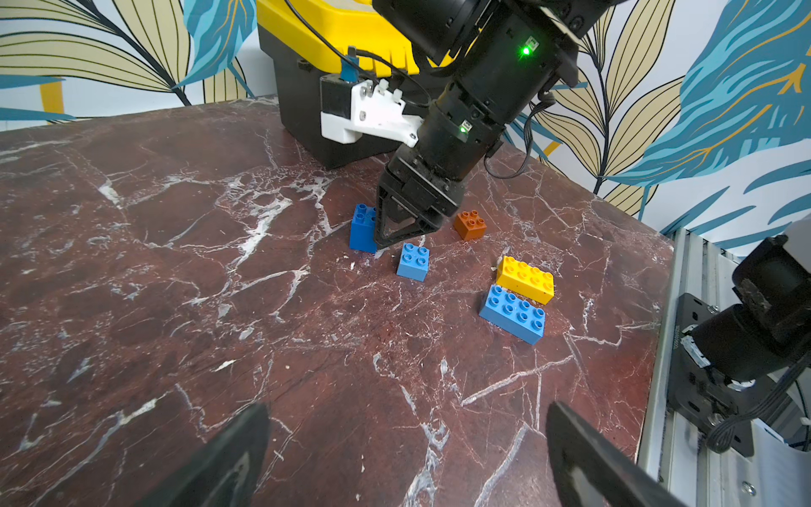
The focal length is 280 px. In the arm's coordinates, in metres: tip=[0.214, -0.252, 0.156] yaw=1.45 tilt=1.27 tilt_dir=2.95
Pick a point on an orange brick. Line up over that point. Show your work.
Orange brick: at (469, 224)
Going straight down, the gripper lands at: (355, 486)
Gap right in the image ≈ 0.116 m
Gap up in the image ≈ 0.262 m
Image right, in the arm's axes = (cos(yaw), sin(yaw)) = (cos(1.45), sin(1.45)) = (0.121, 0.993)
Image up, in the arm's axes = (-sin(yaw), cos(yaw)) = (-0.993, 0.121)
Move = gap right · image right + gap up · image up = 0.116 · (0.121, 0.993) + 0.262 · (-0.993, 0.121) = (-0.246, 0.147) m
New position = tip + move = (0.214, -0.252) + (-0.246, 0.147) = (-0.032, -0.105) m
Distance to move = √((-0.246)² + 0.147²) = 0.287 m
Lined up already (within 0.02 m)? 0.287 ≥ 0.02, so no
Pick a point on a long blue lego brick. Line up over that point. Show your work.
Long blue lego brick: at (508, 312)
Going straight down, the gripper lands at: (355, 486)
Gap right in the image ≈ 0.140 m
Gap up in the image ≈ 0.138 m
Image right, in the arm's axes = (cos(yaw), sin(yaw)) = (cos(1.45), sin(1.45)) = (0.121, 0.993)
Image up, in the arm's axes = (-sin(yaw), cos(yaw)) = (-0.993, 0.121)
Move = gap right · image right + gap up · image up = 0.140 · (0.121, 0.993) + 0.138 · (-0.993, 0.121) = (-0.120, 0.156) m
New position = tip + move = (0.214, -0.252) + (-0.120, 0.156) = (0.094, -0.096) m
Distance to move = √((-0.120)² + 0.156²) = 0.197 m
Lined up already (within 0.02 m)? 0.197 ≥ 0.02, so no
